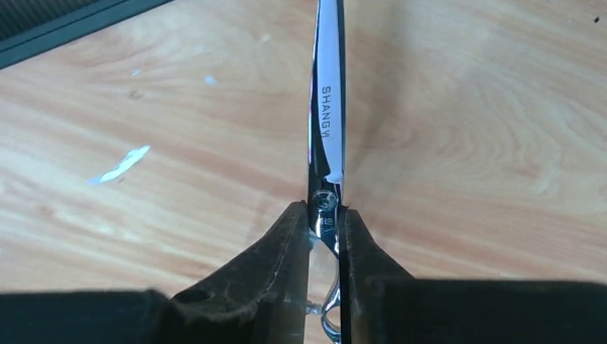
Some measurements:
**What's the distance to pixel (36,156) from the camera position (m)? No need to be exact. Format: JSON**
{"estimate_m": 0.17}

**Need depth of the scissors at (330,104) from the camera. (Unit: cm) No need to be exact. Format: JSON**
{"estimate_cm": 12}

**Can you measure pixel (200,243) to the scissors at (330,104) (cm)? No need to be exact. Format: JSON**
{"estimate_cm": 10}

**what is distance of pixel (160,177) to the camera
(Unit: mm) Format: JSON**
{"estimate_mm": 175}

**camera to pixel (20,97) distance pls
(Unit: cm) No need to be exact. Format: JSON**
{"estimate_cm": 16}

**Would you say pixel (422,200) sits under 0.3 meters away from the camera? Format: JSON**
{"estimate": true}

